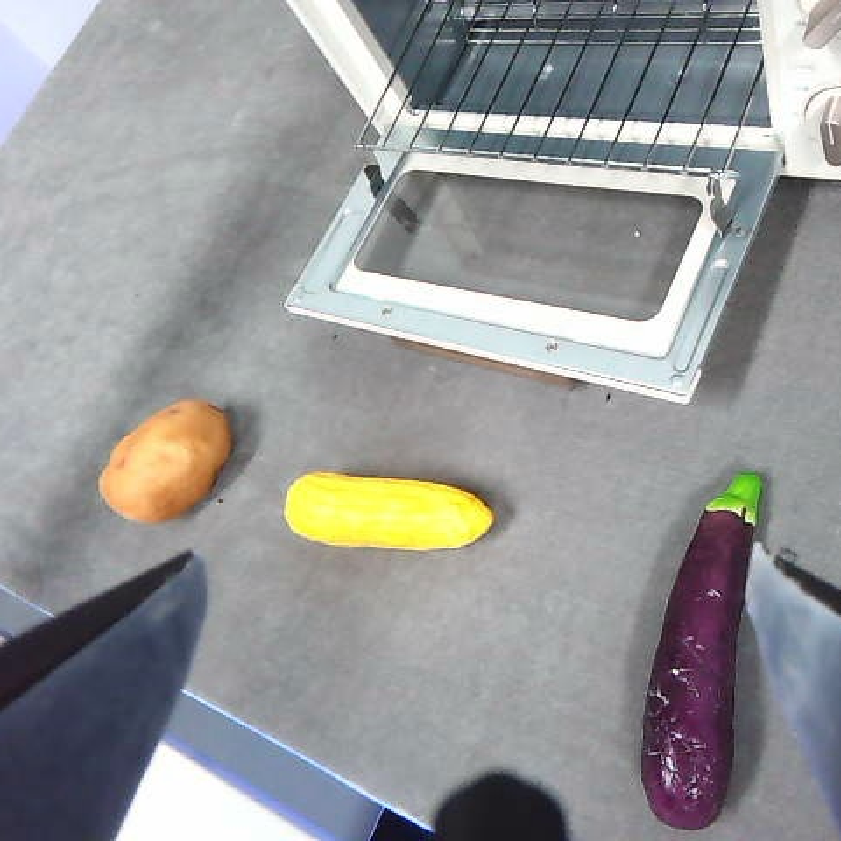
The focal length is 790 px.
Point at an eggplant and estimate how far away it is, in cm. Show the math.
Location: (687, 719)
Edge pixels: (660, 644), (735, 652)
Size in the image = sqrt((735 - 660)^2 + (652 - 644)^2) = 75 px
Actual size ≈ 3.4 cm
Depth = focal length * actual size / size in the image = 790 * 3.4 / 75 = 35.8 cm
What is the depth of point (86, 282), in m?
0.70
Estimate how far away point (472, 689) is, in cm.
43.2
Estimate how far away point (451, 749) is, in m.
0.42
